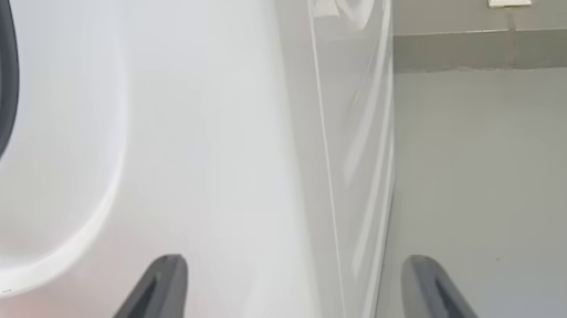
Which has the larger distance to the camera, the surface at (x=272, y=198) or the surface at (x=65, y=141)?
the surface at (x=65, y=141)
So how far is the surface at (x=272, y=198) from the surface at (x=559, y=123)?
706 millimetres
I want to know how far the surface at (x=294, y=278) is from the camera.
274 millimetres
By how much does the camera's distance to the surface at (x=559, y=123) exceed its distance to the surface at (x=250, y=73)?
600 millimetres
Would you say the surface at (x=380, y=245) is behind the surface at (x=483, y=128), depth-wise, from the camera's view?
no
